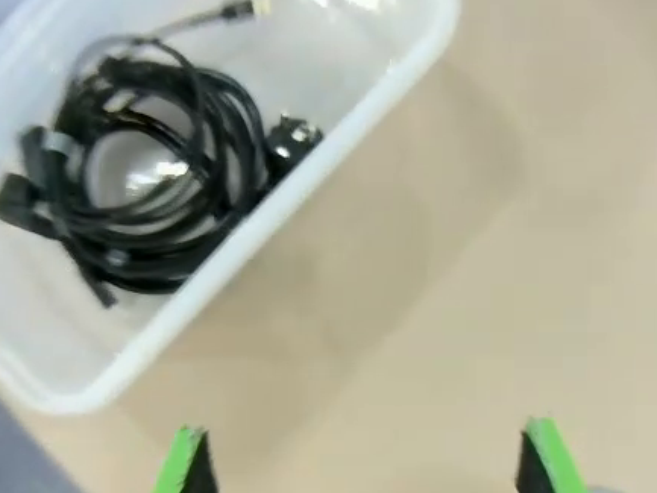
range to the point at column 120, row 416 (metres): 0.365
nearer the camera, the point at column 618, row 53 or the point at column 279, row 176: point at column 279, row 176
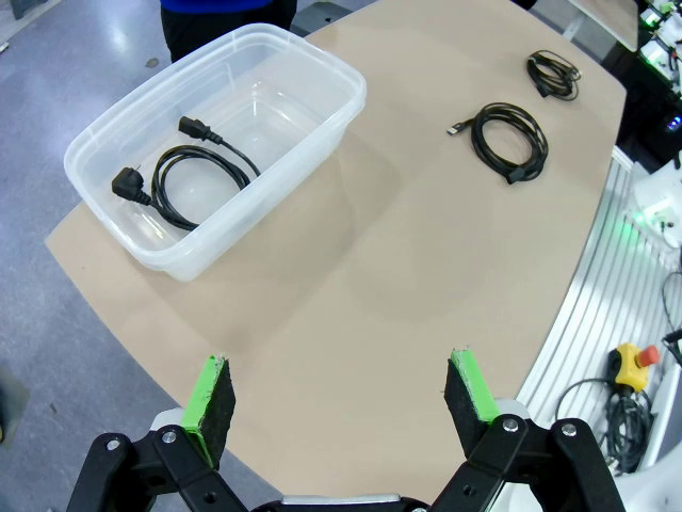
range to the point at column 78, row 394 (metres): 1.091
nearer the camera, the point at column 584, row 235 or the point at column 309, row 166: point at column 309, row 166
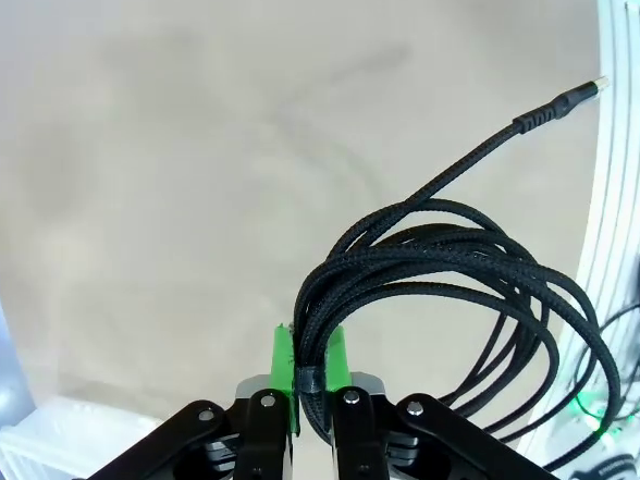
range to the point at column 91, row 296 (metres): 0.330
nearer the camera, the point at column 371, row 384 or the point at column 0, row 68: point at column 371, row 384
